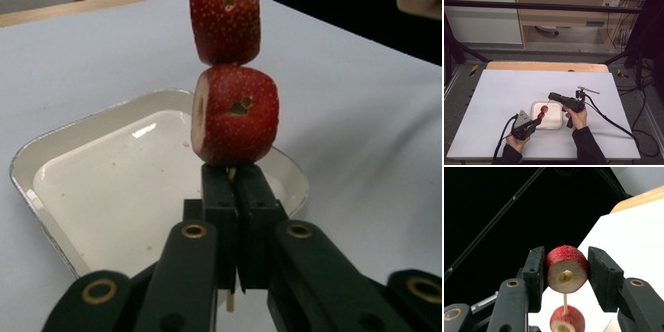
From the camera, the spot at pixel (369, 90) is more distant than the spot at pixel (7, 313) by 21 centimetres.
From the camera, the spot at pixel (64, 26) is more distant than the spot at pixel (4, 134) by 14 centimetres.
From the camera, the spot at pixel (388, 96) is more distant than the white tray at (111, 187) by 15 centimetres.
